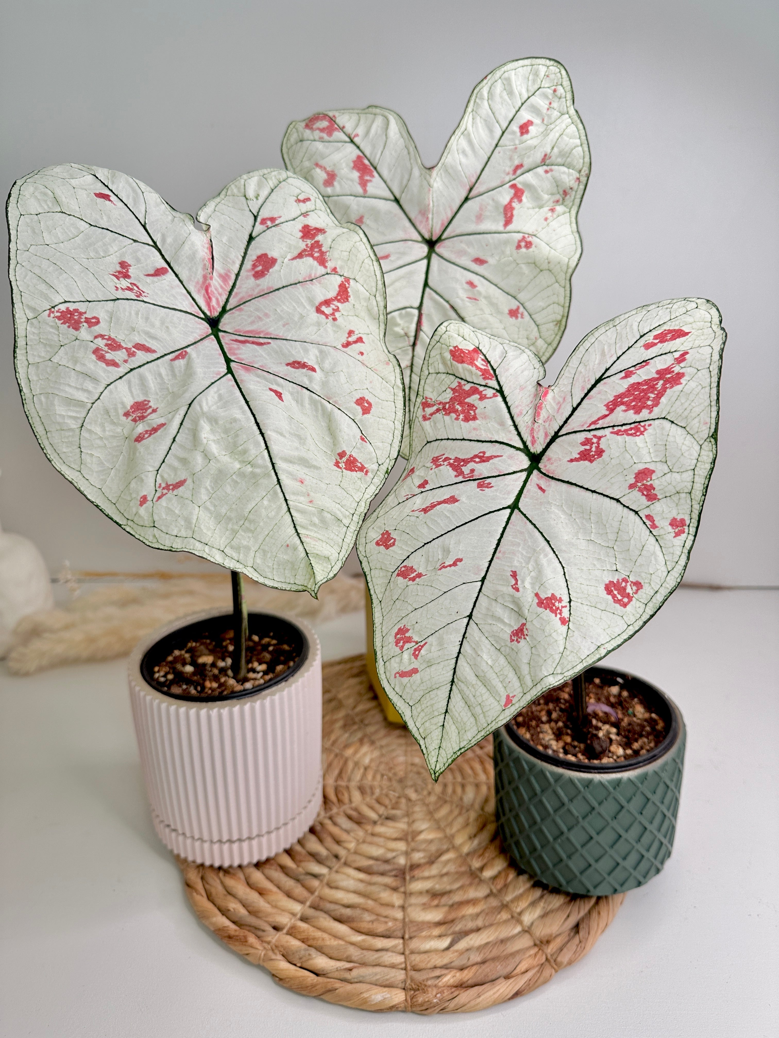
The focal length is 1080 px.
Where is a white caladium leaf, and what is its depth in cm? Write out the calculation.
Position in the image: (536, 515)
Edge pixels: (403, 718), (682, 299)
Size in pixels = √((682 - 403)² + (718 - 299)²) = 503 px
Physical size ≈ 29.0 cm
Depth = focal length × physical size / size in pixels = 1080 × 29.0 / 503 = 62.3 cm
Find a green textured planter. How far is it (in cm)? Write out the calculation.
Position in the image: (590, 805)
Edge pixels: (507, 849), (684, 758)
Size in pixels = √((684 - 507)² + (849 - 758)²) = 199 px
Physical size ≈ 13.9 cm
Depth = focal length × physical size / size in pixels = 1080 × 13.9 / 199 = 75.4 cm
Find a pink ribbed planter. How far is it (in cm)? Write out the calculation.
Position in the image: (231, 761)
Edge pixels: (222, 611), (224, 865)
Size in pixels = √((224 - 222)² + (865 - 611)²) = 254 px
Physical size ≈ 18.6 cm
Depth = focal length × physical size / size in pixels = 1080 × 18.6 / 254 = 79.1 cm
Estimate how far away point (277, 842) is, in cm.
82.5
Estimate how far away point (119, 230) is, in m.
0.644
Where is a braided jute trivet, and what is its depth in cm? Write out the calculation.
Position in the image: (397, 881)
Edge pixels: (179, 859), (584, 953)
Size in pixels = √((584 - 179)² + (953 - 859)²) = 416 px
Physical size ≈ 30.4 cm
Depth = focal length × physical size / size in pixels = 1080 × 30.4 / 416 = 78.9 cm
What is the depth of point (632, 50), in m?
1.042
